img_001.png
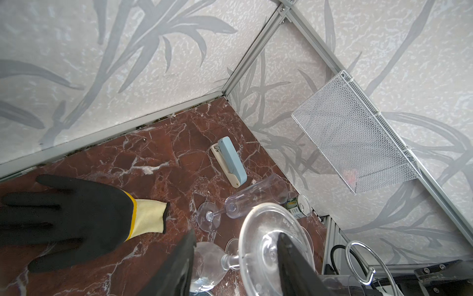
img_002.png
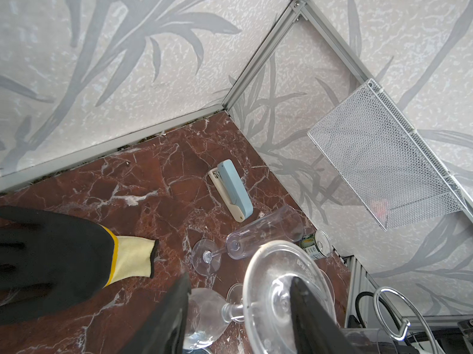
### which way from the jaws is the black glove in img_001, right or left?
left

